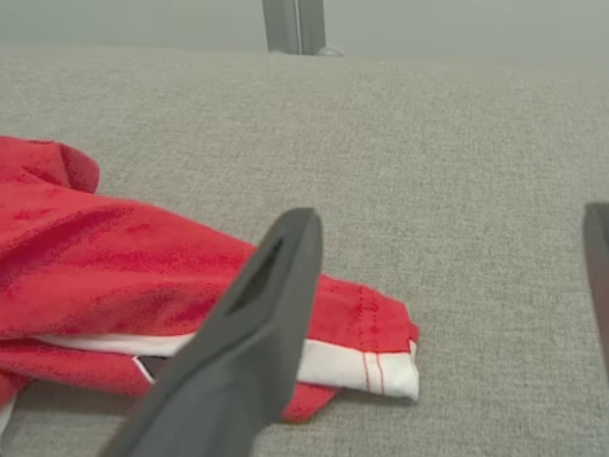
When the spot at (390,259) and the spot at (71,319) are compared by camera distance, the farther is the spot at (390,259).
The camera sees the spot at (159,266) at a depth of 0.246 metres.
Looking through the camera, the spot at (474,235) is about 0.293 metres away.
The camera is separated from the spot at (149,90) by 0.436 metres.
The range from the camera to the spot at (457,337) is 0.249 metres.
